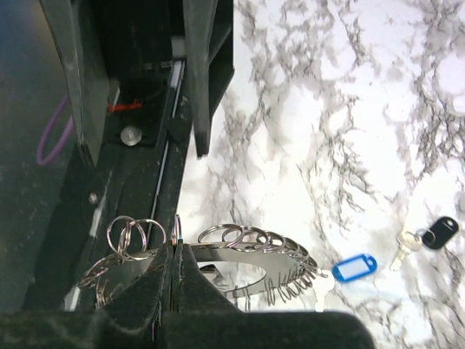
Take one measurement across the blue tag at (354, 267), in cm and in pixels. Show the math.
Actual size ≈ 4.9 cm
Edge pixels: (334, 275), (375, 260)
Apparent size = √((375 - 334)² + (275 - 260)²) = 44 px
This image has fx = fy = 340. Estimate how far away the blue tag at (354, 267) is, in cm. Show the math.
Depth = focal length × actual size / apparent size = 340 × 4.9 / 44 = 37.9 cm
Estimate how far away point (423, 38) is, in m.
0.498
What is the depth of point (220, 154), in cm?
44.5
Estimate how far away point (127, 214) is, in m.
0.420
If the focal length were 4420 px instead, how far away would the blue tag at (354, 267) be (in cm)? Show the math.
Depth = focal length × actual size / apparent size = 4420 × 4.9 / 44 = 492.2 cm
